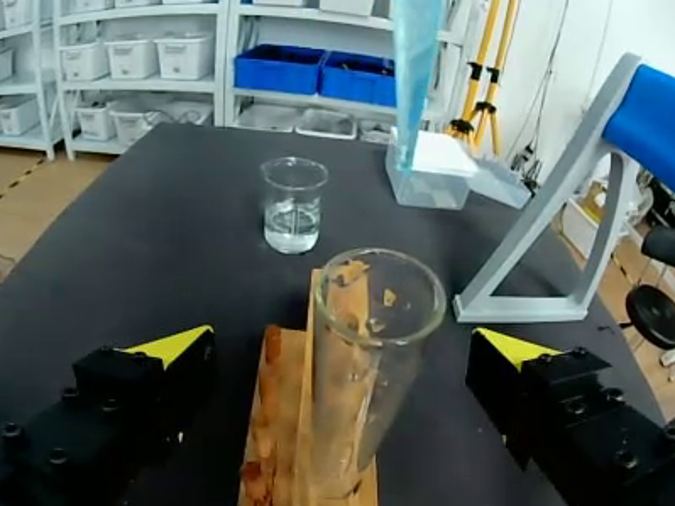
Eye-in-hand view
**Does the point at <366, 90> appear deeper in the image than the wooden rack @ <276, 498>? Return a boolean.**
True

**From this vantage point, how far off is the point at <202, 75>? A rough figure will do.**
Approximately 165 cm.

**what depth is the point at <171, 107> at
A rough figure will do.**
Approximately 184 cm.

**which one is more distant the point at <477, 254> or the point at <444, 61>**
The point at <444, 61>.

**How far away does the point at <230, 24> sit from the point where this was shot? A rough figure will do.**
Approximately 140 cm.

